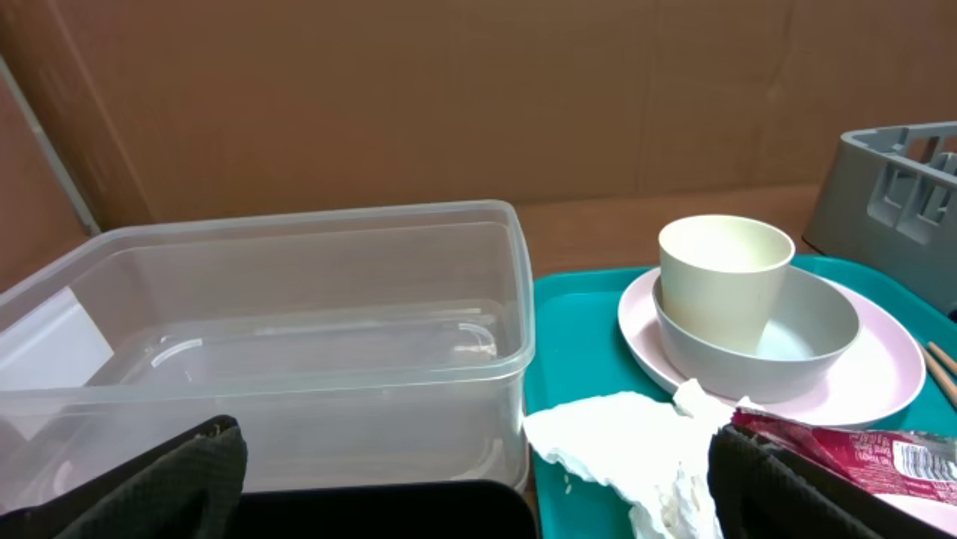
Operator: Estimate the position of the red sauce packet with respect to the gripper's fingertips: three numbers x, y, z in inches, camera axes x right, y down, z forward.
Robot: (8.2, 2.4, 5.7)
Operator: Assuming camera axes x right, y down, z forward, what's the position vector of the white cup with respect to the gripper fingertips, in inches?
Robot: (6.3, -1.8, 8.6)
